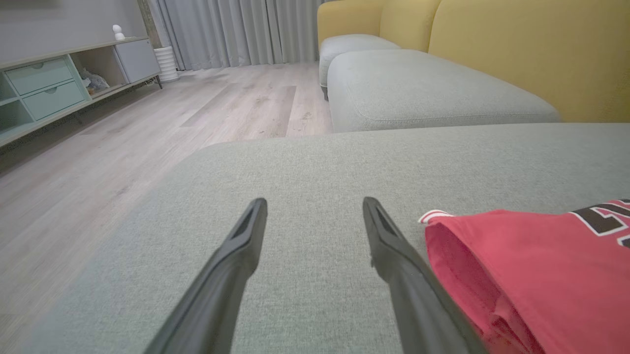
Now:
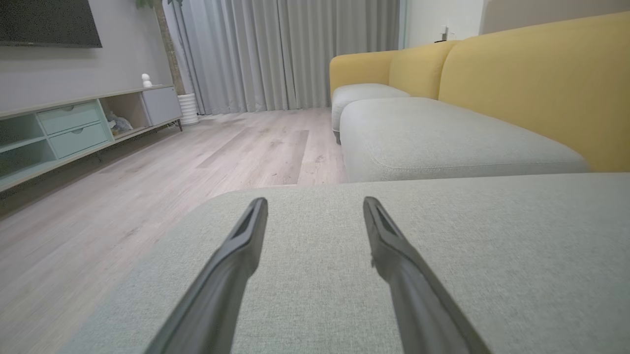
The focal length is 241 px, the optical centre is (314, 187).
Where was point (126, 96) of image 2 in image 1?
[98, 51]
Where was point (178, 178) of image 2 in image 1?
[163, 138]
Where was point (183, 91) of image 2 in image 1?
[159, 44]
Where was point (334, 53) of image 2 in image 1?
[322, 1]
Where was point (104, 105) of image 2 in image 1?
[76, 61]
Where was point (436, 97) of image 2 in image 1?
[425, 50]
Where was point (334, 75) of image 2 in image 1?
[322, 25]
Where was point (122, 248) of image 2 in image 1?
[115, 205]
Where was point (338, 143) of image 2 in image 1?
[326, 100]
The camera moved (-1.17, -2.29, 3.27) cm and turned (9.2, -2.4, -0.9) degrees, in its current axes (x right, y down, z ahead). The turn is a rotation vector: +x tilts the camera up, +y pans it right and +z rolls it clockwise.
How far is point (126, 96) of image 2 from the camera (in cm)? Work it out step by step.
Match in image 1: (98, 51)
Lens distortion: too large to triangulate
Depth by eye ≈ 207.9 cm
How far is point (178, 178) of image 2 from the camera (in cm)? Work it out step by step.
Match in image 1: (163, 138)
Lens distortion: small
With the camera's turn undone = (163, 138) rotated by (-9.2, 2.4, 0.9) degrees = (180, 176)
Parallax in x = 180 - 178 = 2 px, too small to triangulate
Depth by eye ≈ 145.6 cm
